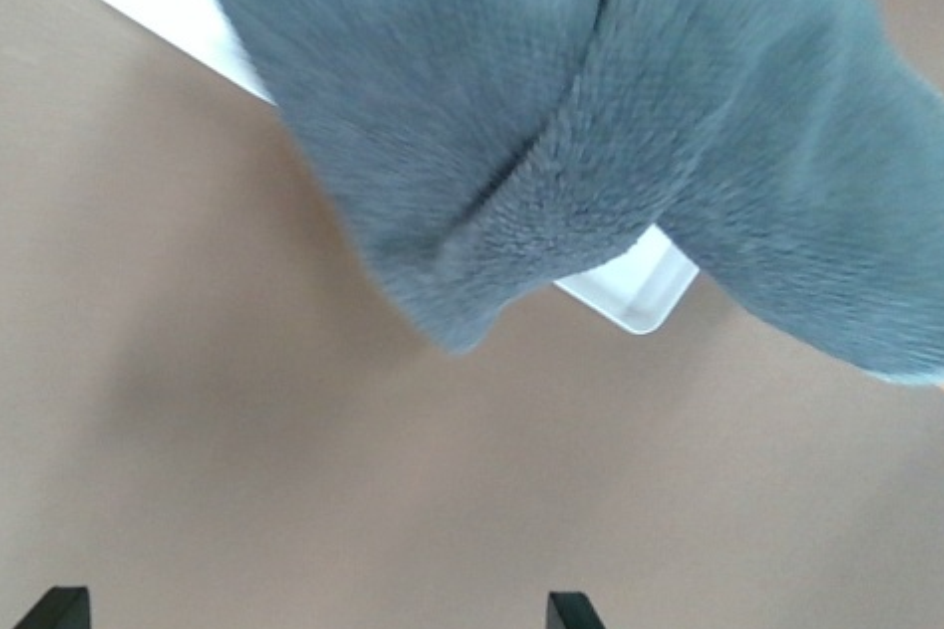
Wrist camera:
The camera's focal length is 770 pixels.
to reach the towel at (532,46) the gripper should move how much each direction in its frame
Measure in millimeters. Answer in JSON. Positive means right and up and forward.
=> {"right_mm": 38, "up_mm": 111, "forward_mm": -22}
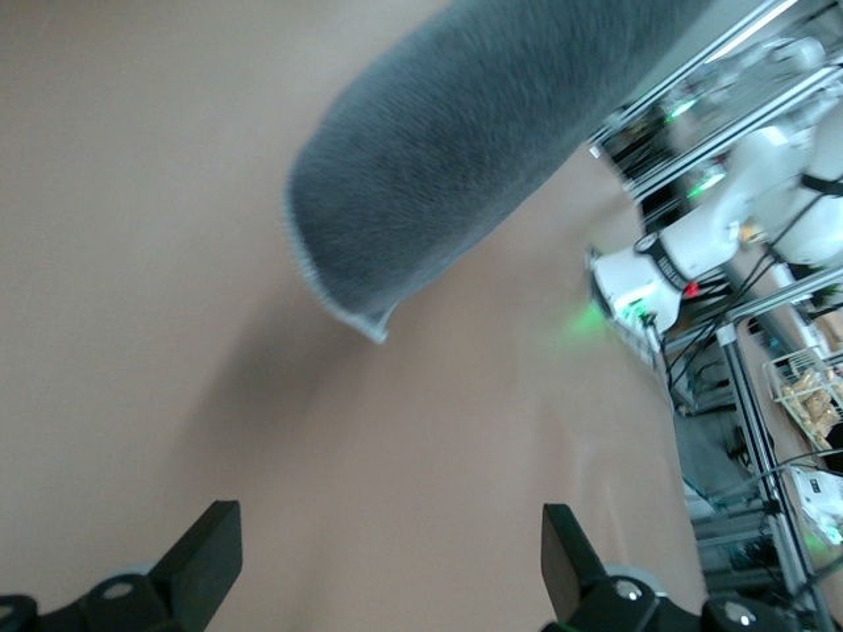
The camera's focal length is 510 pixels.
to reach the towel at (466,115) the gripper should move how much each direction in its frame
Measure in millimeters. Answer in JSON. Use signs: + is right and up and forward.
=> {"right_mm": 29, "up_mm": 150, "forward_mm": 81}
